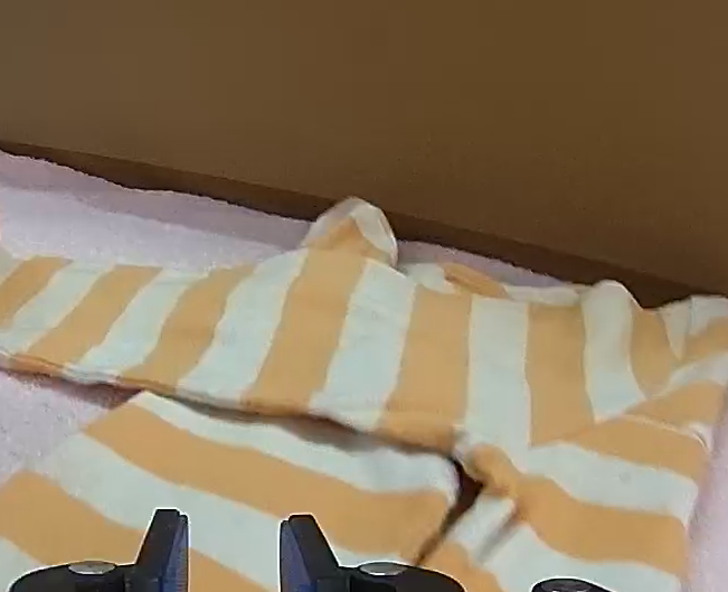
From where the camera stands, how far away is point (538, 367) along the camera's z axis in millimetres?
330

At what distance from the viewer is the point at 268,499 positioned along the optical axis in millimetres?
243

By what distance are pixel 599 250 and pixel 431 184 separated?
9.6cm

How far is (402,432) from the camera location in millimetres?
264

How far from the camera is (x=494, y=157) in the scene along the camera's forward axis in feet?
1.393

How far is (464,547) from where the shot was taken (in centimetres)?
22.3

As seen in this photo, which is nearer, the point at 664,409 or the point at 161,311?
the point at 664,409

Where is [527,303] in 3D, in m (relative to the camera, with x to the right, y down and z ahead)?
(0.075, 0.003, 0.379)

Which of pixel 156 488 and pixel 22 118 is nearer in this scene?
pixel 156 488

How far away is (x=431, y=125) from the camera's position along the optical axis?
1.408 ft

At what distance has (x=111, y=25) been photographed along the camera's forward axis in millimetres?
470

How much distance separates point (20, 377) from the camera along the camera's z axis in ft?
1.047

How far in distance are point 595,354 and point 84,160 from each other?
0.356 meters

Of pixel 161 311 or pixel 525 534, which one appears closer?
pixel 525 534

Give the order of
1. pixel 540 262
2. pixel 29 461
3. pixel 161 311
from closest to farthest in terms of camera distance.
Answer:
pixel 29 461
pixel 161 311
pixel 540 262

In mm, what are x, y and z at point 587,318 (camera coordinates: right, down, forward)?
(100, 9, 364)

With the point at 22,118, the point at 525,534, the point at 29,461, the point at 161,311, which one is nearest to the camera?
the point at 525,534

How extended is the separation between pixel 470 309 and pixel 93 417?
168 mm

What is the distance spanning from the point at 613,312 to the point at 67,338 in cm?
24.1

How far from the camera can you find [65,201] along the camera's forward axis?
0.495 metres

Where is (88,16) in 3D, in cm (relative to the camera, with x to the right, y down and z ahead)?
(-16.4, -17.4, 47.3)

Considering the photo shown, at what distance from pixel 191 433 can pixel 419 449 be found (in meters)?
0.076

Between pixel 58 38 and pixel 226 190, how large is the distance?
0.149m
